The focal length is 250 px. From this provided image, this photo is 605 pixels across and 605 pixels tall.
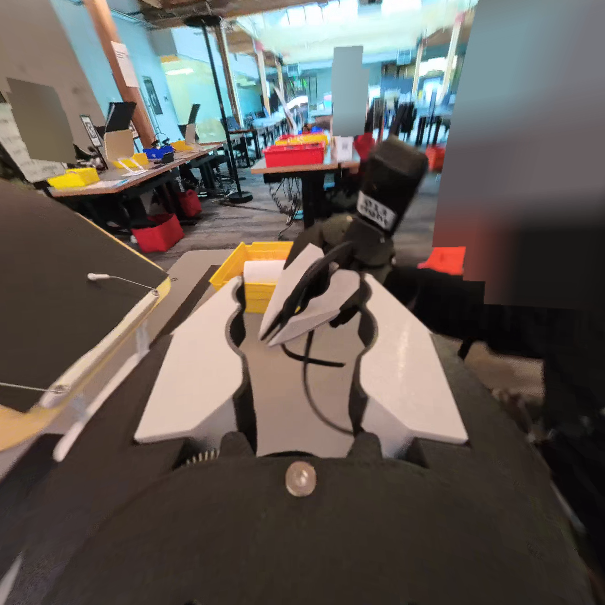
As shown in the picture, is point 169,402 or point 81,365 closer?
point 169,402

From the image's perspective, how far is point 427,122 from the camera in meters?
4.96

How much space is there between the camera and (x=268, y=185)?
4.47 metres

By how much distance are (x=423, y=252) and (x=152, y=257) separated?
2597mm

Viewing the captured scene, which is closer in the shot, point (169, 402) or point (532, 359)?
point (169, 402)

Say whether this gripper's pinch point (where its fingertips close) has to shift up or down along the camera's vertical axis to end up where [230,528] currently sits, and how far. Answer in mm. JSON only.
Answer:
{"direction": "down", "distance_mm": 54}

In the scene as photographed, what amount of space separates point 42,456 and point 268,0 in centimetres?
765.2

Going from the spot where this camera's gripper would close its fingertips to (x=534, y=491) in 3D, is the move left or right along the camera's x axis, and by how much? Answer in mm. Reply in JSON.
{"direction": "right", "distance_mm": 46}

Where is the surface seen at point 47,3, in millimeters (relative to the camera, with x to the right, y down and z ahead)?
(-4242, -4970, 4221)

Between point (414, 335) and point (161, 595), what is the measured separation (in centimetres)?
8.6

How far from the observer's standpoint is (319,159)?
5.625ft

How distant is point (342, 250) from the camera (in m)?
0.22

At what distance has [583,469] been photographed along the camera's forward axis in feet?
0.90

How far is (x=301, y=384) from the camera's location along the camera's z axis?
478 mm

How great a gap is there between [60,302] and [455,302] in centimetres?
55.6

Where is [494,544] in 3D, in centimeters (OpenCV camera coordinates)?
(3.1, 3.9, 4.1)

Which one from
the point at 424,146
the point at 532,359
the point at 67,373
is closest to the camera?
the point at 67,373

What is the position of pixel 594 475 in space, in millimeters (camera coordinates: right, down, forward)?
(304, 180, 265)

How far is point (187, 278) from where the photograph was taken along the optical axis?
821 mm

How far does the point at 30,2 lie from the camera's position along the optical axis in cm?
422.0

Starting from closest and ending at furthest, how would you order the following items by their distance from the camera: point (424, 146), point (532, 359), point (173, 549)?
point (173, 549)
point (532, 359)
point (424, 146)

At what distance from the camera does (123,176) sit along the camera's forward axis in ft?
7.44

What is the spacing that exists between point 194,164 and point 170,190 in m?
0.45

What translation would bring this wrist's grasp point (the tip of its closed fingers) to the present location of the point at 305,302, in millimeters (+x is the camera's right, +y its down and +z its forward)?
(2, 15, 71)

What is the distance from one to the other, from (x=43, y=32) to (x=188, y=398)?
7.87 meters

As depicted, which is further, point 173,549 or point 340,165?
point 340,165

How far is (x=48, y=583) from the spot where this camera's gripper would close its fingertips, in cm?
13.3
